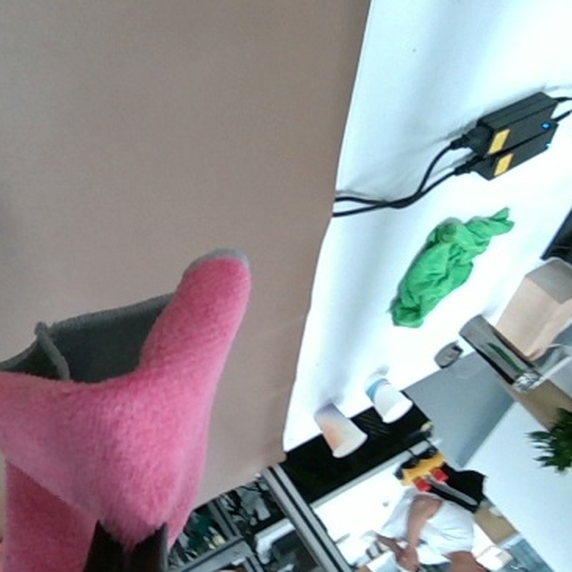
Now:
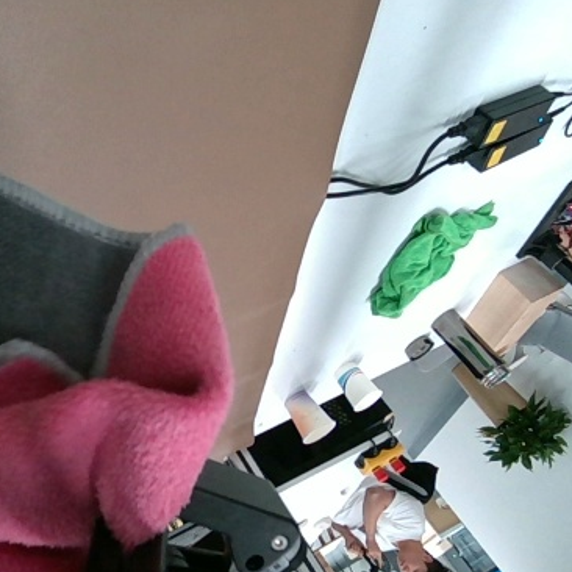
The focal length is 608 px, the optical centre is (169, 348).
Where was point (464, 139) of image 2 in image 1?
[469, 150]
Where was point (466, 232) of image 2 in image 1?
[482, 239]
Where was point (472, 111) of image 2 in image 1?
[474, 123]
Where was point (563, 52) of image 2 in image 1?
[562, 58]
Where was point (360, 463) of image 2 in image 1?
[399, 474]
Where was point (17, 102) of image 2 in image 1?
[26, 155]
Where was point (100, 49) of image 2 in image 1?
[99, 101]
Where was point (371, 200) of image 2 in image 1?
[379, 216]
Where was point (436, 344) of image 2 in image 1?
[466, 351]
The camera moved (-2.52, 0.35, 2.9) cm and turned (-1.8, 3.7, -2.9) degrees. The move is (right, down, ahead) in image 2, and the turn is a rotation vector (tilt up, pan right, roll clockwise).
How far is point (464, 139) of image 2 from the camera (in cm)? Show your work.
Same point in image 1: (469, 150)
Lens distortion: small
Without the rotation = (469, 150) rotated by (1.8, -3.7, 2.9) degrees = (434, 149)
Parallax in x = 434 - 464 = -30 px
Pixels from centre = 434 - 169 = 265 px
Depth = (focal length * move right - pixels from centre * move ahead) / parallax = (608 * (-2.52) - 265 * 2.9) / (-30) = (-1532.16 - 768.5) / (-30) = -2300.66 / (-30) = 76.7 cm
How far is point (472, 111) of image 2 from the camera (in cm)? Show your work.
Same point in image 1: (474, 123)
Lens distortion: small
Without the rotation = (474, 123) rotated by (1.8, -3.7, 2.9) degrees = (441, 123)
Parallax in x = 441 - 472 = -31 px
Pixels from centre = 441 - 169 = 272 px
Depth = (focal length * move right - pixels from centre * move ahead) / parallax = (608 * (-2.52) - 272 * 2.9) / (-31) = (-1532.16 - 788.8) / (-31) = -2320.96 / (-31) = 74.9 cm
